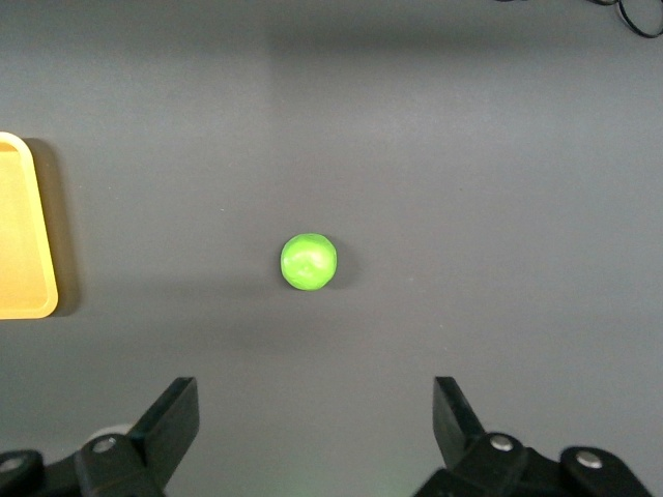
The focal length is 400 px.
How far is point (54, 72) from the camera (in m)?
0.547
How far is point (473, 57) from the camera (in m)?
0.537
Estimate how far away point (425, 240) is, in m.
0.589
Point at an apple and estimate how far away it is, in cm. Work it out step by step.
Location: (310, 262)
Endpoints: (280, 261), (337, 261)
Apparent size = 337 - 280 = 57 px
Real size ≈ 7.7 cm
Distance = focal length · real size / apparent size = 400 · 7.7 / 57 = 54.0 cm
